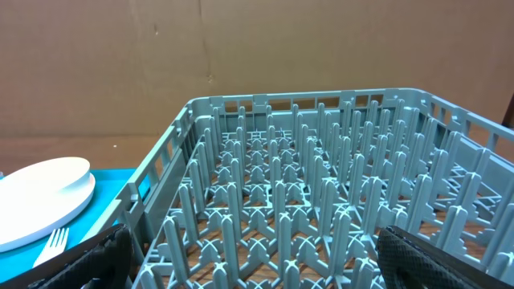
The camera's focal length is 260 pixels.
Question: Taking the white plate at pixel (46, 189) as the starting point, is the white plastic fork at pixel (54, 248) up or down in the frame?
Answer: down

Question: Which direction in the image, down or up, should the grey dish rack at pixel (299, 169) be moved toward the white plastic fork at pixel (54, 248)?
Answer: down

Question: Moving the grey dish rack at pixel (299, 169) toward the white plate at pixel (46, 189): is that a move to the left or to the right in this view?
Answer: left

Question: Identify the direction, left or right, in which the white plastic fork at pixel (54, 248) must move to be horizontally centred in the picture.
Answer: right

